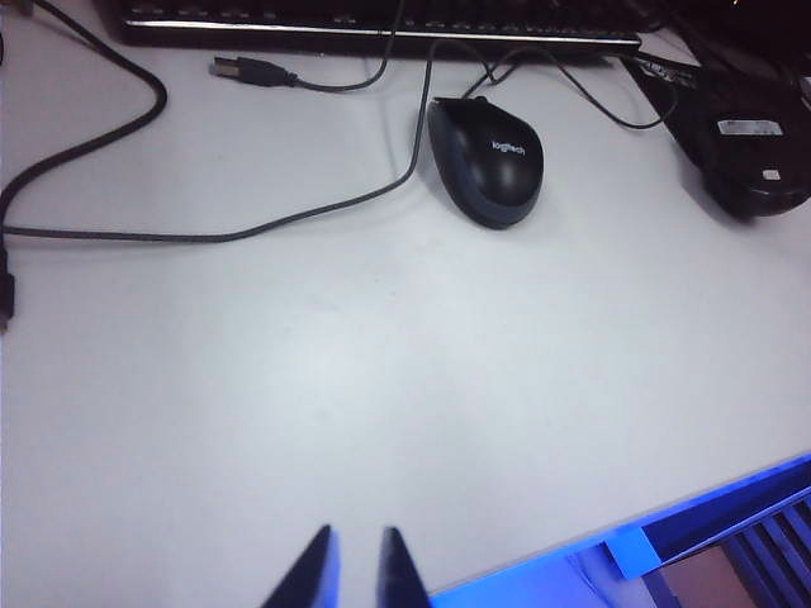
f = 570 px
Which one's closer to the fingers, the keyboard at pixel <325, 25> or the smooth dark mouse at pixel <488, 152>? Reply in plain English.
Go with the smooth dark mouse.
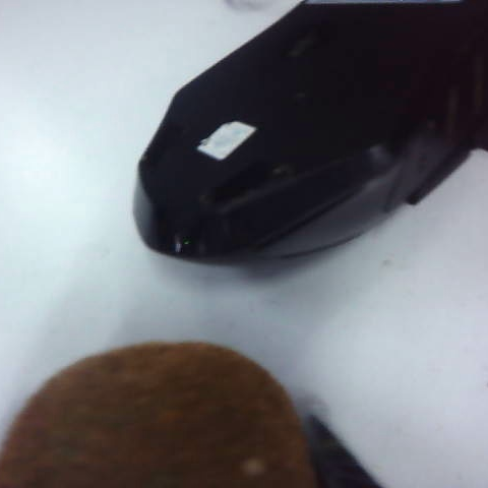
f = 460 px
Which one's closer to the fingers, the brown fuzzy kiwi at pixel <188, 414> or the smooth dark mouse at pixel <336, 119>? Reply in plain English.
Go with the brown fuzzy kiwi.
